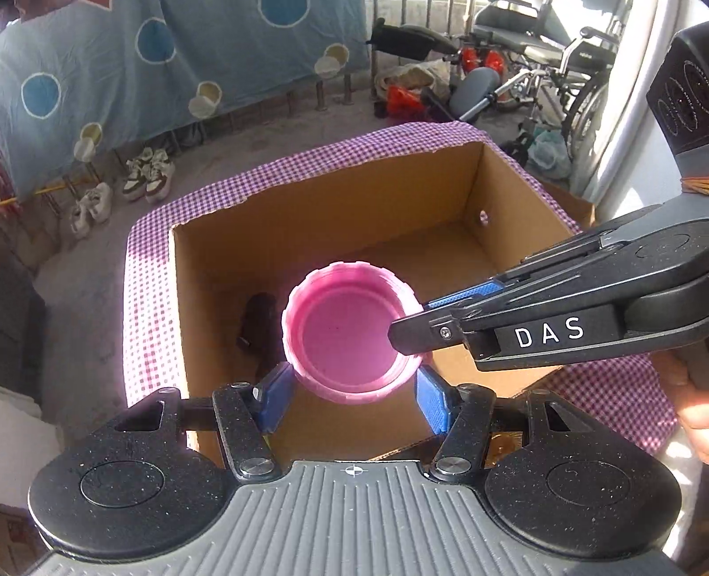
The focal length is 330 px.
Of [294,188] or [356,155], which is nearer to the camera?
[294,188]

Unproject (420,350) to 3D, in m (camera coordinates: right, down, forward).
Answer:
(0.027, 0.024, 0.136)

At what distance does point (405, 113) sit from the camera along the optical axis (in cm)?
121.2

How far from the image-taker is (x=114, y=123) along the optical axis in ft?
3.183

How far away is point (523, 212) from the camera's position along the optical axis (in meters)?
0.279

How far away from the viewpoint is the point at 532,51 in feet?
2.596

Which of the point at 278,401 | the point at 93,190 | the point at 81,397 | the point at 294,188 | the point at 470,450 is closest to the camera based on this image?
the point at 470,450

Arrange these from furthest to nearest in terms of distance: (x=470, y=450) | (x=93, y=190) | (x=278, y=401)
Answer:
(x=93, y=190) > (x=278, y=401) > (x=470, y=450)

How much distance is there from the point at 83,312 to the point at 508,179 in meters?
1.197

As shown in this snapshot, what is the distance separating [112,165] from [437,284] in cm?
154.8

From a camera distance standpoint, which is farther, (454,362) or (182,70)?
(182,70)

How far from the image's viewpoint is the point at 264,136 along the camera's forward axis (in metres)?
1.306

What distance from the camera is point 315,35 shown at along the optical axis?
3.570 ft

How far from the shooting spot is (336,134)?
1.288m

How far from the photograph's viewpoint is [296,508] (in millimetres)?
50

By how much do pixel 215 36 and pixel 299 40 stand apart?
356 mm

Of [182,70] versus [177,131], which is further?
[177,131]

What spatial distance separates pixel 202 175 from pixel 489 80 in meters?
1.102

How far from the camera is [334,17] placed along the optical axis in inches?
41.22

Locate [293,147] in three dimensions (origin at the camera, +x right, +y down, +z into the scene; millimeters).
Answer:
(-246, -583, 1241)

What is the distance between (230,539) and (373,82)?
176.6 cm

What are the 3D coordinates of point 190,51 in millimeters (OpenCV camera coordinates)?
(-634, -934, 918)

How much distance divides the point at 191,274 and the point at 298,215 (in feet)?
0.348
